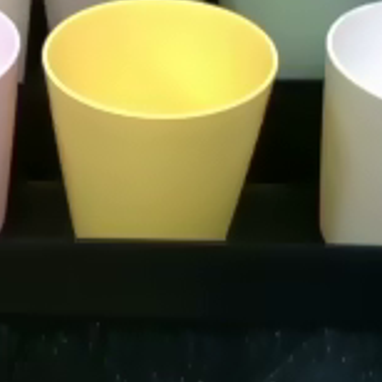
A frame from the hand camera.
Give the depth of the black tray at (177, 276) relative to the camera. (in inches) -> 10.6
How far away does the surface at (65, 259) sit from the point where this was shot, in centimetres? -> 25.7
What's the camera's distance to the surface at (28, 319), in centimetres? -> 28.4
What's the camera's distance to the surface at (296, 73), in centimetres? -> 32.9
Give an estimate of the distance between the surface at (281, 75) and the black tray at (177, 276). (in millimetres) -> 103
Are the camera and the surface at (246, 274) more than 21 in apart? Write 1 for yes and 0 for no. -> 0
